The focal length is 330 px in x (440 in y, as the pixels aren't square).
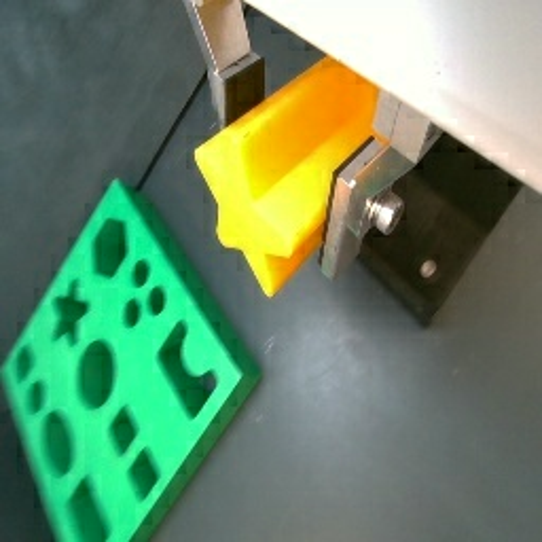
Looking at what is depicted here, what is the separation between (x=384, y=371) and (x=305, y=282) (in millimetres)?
94

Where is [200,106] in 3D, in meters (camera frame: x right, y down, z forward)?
(-0.079, -0.154, 0.406)

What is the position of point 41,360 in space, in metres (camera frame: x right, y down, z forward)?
(-0.256, 0.075, 0.377)

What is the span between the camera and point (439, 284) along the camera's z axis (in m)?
0.277

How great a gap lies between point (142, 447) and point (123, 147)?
260mm

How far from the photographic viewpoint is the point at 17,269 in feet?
1.330

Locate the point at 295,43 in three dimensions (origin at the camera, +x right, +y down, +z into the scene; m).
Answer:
(0.035, -0.194, 0.370)

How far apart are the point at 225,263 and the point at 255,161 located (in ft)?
0.779

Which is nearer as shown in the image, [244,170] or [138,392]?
[244,170]

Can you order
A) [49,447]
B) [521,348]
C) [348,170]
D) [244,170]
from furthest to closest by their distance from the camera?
[49,447] > [521,348] > [244,170] > [348,170]

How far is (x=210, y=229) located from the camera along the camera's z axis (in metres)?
0.377

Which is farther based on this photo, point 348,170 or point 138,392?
point 138,392

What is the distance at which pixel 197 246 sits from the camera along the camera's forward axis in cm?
37.9

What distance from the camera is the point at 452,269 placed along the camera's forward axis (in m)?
0.275

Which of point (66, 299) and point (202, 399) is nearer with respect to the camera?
point (202, 399)

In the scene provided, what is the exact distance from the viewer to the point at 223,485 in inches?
12.96

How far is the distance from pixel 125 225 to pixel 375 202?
0.315 metres

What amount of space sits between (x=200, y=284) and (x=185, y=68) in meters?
0.198

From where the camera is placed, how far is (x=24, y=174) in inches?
14.96

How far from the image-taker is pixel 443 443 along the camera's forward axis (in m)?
0.266

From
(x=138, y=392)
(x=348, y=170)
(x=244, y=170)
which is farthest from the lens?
(x=138, y=392)

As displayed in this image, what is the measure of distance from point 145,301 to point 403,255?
9.78 inches

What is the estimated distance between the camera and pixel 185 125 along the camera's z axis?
1.348ft
